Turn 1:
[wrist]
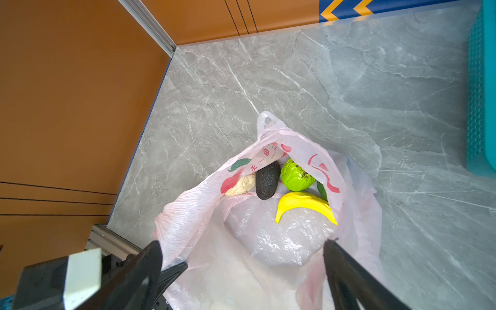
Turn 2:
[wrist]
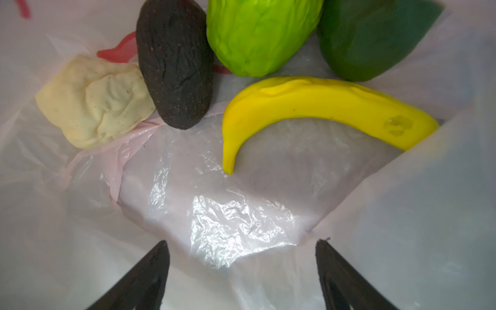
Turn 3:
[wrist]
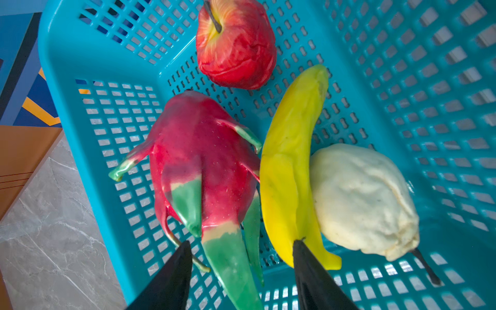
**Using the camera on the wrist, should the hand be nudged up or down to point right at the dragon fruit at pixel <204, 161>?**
Nudge it up.

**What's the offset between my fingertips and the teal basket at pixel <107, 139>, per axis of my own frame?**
13.1 centimeters left, 1.9 centimeters up and 9.7 centimeters forward.

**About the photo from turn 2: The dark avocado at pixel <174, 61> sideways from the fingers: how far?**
4.2 centimeters left, roughly.

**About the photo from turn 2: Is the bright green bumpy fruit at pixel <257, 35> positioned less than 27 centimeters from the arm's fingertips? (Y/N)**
Y

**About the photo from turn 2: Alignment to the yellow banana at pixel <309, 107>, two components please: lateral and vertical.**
Shift it 4.7 centimeters right and 5.8 centimeters up.

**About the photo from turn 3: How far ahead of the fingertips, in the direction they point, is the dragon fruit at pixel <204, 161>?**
Roughly 4.2 centimeters.

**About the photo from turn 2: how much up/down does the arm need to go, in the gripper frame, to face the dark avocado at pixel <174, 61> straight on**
The dark avocado at pixel <174, 61> is 8.5 centimeters up.

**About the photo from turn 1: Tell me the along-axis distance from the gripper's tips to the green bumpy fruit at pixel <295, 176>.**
About 21.9 centimeters, forward only.

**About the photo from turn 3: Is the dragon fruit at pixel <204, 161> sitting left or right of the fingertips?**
That's left.

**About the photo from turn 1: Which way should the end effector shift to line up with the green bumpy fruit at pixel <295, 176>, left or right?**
Right, that's it.

